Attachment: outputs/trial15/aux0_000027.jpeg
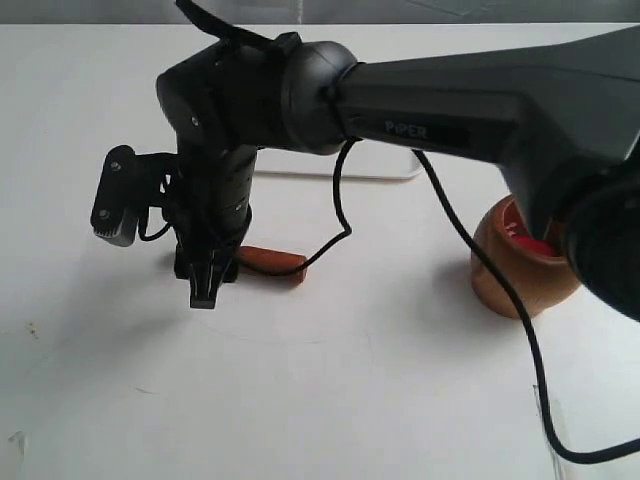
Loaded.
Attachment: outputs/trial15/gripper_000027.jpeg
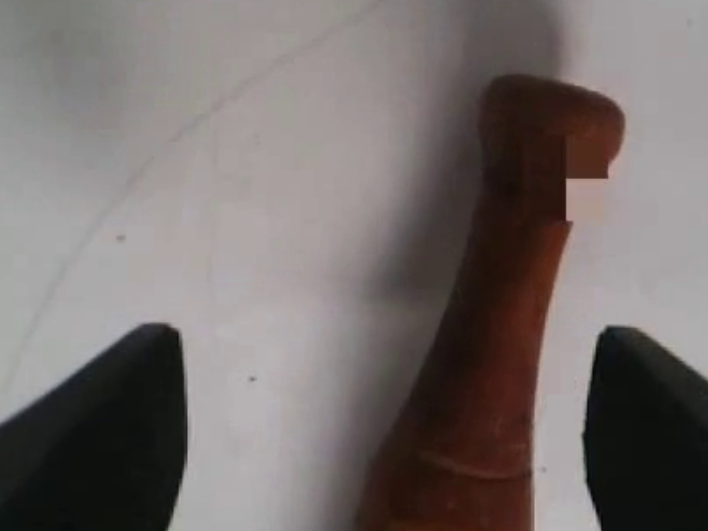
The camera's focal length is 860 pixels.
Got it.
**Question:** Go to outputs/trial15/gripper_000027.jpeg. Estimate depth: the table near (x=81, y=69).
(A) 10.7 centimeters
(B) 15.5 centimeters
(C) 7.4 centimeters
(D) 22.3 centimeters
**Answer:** (B)

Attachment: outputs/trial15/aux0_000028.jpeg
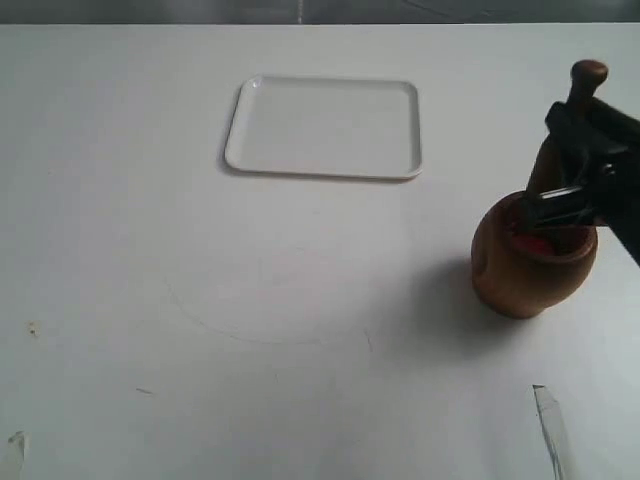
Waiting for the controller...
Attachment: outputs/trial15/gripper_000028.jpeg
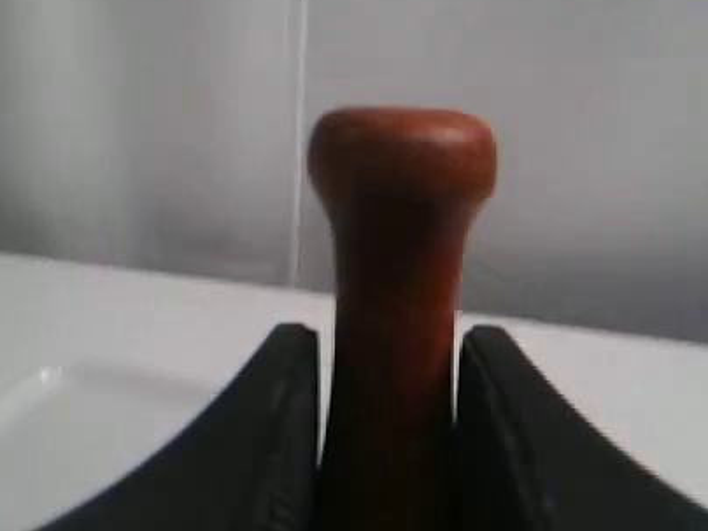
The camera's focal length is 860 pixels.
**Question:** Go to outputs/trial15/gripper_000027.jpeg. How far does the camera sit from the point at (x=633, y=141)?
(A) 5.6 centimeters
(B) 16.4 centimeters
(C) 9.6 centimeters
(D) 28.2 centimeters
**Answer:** (B)

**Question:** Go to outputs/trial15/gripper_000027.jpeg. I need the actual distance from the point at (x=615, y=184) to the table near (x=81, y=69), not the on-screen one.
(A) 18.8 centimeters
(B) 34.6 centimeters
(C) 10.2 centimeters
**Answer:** (C)

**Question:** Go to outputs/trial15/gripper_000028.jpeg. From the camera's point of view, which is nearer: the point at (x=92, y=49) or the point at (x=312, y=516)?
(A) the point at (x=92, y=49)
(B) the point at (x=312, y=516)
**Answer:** (B)

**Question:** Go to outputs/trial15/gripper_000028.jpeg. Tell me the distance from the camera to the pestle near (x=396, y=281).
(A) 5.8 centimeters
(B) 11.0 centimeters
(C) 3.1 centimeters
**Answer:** (B)

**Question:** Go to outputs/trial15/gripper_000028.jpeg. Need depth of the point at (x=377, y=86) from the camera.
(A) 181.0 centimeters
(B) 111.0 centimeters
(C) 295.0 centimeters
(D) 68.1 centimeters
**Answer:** (D)

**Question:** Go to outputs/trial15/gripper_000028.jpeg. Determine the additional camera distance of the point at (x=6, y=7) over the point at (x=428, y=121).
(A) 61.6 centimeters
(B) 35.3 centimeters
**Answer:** (A)

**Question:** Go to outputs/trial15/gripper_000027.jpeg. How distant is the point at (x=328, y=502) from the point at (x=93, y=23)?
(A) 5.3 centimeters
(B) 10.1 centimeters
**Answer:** (B)

